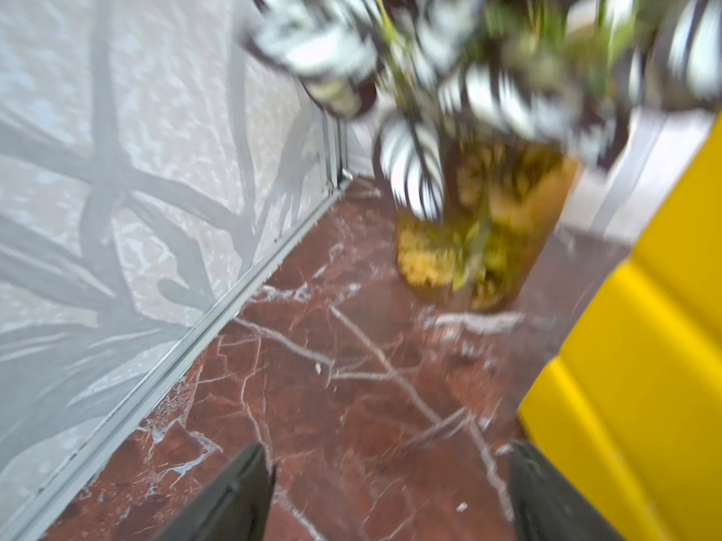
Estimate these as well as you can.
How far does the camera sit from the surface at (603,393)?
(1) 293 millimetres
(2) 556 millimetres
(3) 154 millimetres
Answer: 3
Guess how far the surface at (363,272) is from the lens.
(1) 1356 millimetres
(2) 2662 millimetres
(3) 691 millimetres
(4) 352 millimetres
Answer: 4
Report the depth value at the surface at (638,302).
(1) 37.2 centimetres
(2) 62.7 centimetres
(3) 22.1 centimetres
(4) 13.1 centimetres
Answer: 4
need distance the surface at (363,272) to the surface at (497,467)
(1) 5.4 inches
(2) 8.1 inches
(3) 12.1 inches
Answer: 2
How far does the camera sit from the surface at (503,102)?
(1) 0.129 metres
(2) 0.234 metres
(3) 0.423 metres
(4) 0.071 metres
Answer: 1
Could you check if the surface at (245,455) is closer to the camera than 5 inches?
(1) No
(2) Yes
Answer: 2
